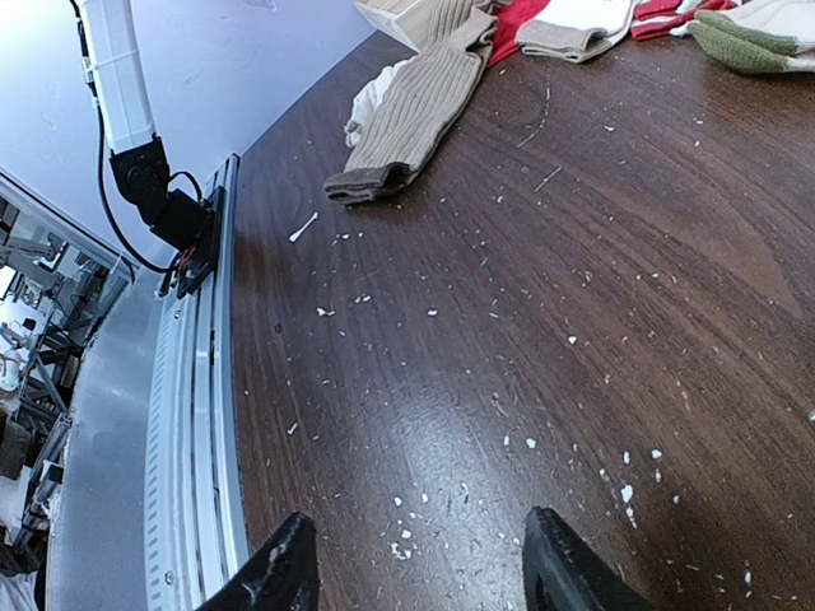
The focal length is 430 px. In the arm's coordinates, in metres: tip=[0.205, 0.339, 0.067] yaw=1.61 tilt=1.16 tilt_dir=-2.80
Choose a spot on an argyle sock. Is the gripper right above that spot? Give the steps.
Argyle sock: at (743, 56)
Where the gripper would land: (515, 545)
Gap right in the picture ≈ 0.162 m
Gap up in the picture ≈ 0.156 m
Picture right, in the arm's axes = (cos(yaw), sin(yaw)) = (cos(1.61), sin(1.61)) = (-0.039, 0.999)
Picture up, in the arm's axes = (-sin(yaw), cos(yaw)) = (-0.999, -0.039)
Move = gap right × picture right + gap up × picture up = 0.162 × (-0.039, 0.999) + 0.156 × (-0.999, -0.039) = (-0.162, 0.156) m
Target = tip + move = (0.205, 0.339) + (-0.162, 0.156) = (0.043, 0.495) m
Length of the move = √((-0.162)² + 0.156²) = 0.225 m
Lined up (within 0.02 m)? 0.225 ≥ 0.02, so no
